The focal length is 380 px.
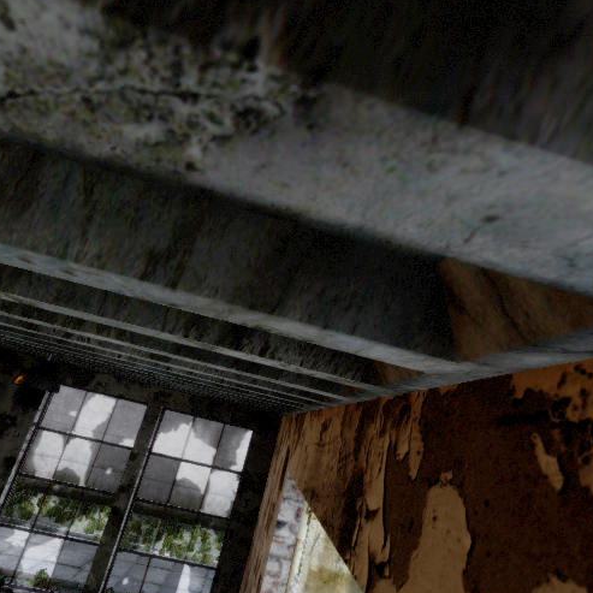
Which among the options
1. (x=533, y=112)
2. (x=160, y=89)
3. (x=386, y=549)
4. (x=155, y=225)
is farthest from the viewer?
(x=386, y=549)

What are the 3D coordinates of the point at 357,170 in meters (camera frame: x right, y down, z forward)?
(0.05, -0.09, 0.29)

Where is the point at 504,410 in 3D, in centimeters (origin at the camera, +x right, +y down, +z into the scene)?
(39, 22, 69)

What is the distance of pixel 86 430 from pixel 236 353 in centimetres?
1760

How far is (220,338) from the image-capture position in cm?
122

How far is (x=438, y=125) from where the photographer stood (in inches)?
9.3

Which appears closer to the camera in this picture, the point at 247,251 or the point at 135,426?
the point at 247,251

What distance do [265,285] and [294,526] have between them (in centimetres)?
380

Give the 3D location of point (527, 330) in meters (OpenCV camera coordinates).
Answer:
(0.33, 0.05, 0.54)

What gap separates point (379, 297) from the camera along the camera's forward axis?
0.73 m

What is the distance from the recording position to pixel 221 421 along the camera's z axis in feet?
23.4

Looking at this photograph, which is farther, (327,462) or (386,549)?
(327,462)

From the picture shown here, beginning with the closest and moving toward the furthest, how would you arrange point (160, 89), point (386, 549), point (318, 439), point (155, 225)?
1. point (160, 89)
2. point (155, 225)
3. point (386, 549)
4. point (318, 439)

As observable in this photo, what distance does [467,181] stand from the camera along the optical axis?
0.27 meters

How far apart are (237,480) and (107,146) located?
17.4 metres

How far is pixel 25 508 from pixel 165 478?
15.5ft

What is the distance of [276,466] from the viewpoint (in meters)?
5.60

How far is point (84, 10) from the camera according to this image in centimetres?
23

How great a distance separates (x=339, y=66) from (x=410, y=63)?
1.7 inches

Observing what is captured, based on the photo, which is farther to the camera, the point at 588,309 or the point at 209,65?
the point at 588,309

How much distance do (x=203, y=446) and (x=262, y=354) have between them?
54.0 feet

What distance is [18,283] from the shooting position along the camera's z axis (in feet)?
3.96

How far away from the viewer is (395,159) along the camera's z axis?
27 cm
